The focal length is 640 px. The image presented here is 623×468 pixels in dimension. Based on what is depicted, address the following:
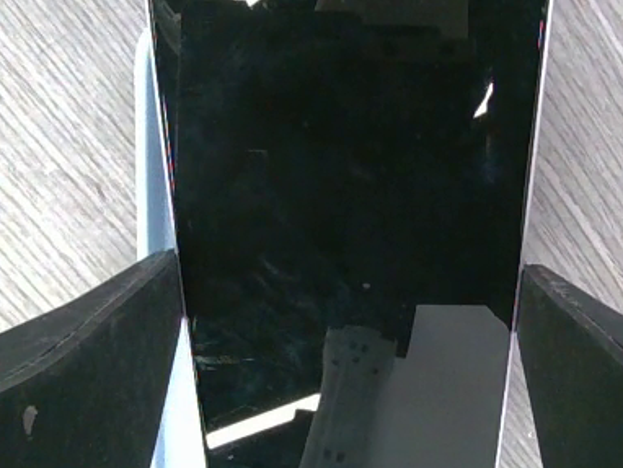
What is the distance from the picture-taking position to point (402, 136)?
126 millimetres

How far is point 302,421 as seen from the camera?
0.516ft

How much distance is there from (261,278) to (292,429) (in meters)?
0.042

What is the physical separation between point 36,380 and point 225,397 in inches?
2.92

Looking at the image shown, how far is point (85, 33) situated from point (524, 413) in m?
0.165

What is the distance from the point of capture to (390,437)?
158 millimetres

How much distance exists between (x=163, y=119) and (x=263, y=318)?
4.9 centimetres

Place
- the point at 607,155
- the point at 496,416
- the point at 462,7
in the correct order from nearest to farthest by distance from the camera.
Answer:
the point at 462,7 < the point at 496,416 < the point at 607,155

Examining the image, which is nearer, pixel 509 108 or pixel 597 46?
pixel 509 108

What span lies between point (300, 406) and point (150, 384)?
4.0cm

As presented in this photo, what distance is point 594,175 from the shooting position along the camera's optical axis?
0.575 ft

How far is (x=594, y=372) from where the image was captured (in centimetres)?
9.8

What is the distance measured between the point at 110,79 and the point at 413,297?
0.094m

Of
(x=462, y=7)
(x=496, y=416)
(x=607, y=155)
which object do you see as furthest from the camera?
(x=607, y=155)

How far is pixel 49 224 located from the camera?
0.571ft

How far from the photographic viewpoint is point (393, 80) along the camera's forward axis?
121 millimetres

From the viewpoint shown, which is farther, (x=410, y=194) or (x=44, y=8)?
(x=44, y=8)

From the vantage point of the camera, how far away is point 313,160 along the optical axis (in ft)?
0.427

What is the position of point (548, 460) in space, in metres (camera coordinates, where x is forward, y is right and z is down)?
(0.123, 0.046, 0.044)

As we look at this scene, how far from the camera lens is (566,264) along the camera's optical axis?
182 millimetres

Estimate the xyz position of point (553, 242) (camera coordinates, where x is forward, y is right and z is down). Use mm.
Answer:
(180, 70, 2)

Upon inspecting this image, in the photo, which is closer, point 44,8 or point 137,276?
point 137,276

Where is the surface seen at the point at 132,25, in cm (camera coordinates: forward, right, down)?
(16.1, -4.5, -5.2)
